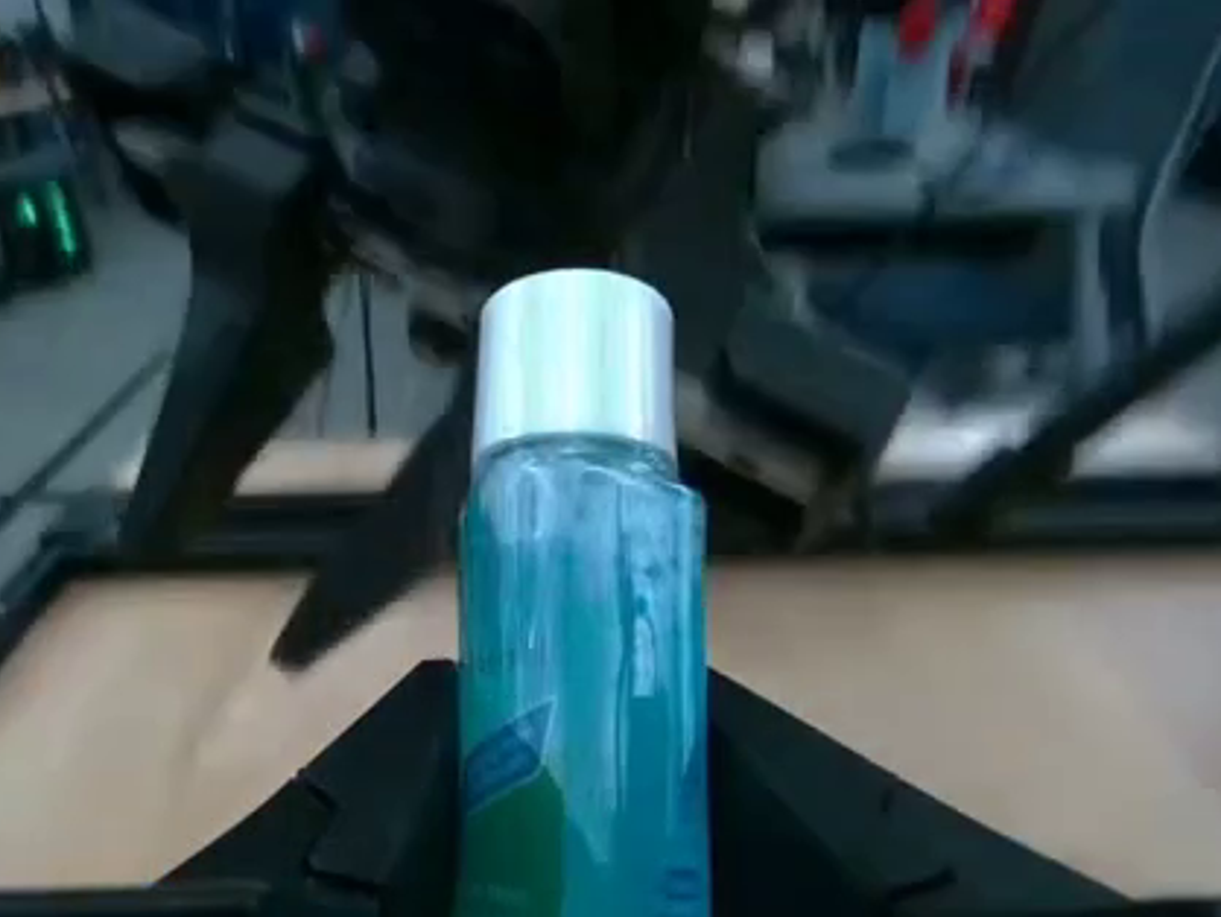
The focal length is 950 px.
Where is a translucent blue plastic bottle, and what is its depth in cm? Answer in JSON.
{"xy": [579, 895], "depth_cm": 8.0}
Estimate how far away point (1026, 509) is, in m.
0.521
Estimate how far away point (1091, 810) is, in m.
0.355
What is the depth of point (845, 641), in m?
0.455
